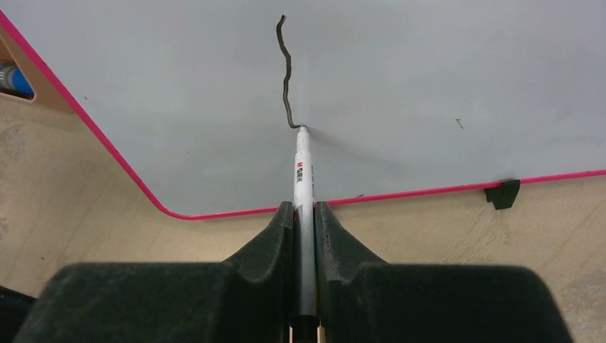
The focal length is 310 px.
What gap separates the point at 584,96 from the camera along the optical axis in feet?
0.61

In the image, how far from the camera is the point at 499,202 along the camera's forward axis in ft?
0.81

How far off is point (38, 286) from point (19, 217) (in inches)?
2.97

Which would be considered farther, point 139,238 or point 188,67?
point 139,238

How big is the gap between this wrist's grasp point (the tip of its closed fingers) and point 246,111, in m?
0.08

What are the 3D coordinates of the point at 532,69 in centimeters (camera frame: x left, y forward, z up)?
(-12.5, 17.1, 6.0)

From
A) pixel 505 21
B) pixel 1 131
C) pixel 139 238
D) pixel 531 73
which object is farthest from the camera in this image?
pixel 1 131

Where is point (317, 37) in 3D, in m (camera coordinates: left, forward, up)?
(-0.004, 0.155, 0.070)

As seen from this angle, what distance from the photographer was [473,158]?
0.22 meters

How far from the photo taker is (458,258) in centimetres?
26.9

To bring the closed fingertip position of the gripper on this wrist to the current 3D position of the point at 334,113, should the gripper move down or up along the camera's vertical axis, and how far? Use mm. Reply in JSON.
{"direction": "up", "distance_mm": 54}

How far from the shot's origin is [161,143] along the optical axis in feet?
0.67

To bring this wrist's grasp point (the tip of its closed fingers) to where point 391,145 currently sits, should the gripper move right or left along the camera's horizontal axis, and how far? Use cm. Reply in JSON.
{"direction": "right", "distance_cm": 5.8}

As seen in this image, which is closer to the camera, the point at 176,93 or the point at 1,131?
the point at 176,93

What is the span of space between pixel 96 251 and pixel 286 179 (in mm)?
224

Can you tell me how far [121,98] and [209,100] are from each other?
0.05 metres

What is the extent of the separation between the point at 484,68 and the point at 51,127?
401 millimetres

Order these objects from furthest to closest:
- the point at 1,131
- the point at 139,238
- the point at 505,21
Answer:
the point at 1,131 > the point at 139,238 > the point at 505,21

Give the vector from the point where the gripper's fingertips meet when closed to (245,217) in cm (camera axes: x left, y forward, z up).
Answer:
(5.8, 14.5, -2.3)

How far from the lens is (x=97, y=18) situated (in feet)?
0.48

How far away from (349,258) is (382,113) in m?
0.13

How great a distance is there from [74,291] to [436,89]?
7.42 inches

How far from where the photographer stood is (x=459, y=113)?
19.3cm

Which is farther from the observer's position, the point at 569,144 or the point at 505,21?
the point at 569,144

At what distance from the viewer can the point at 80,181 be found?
0.32 m

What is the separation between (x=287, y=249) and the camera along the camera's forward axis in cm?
9.0

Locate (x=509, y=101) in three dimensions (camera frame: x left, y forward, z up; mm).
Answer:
(-121, 186, 46)
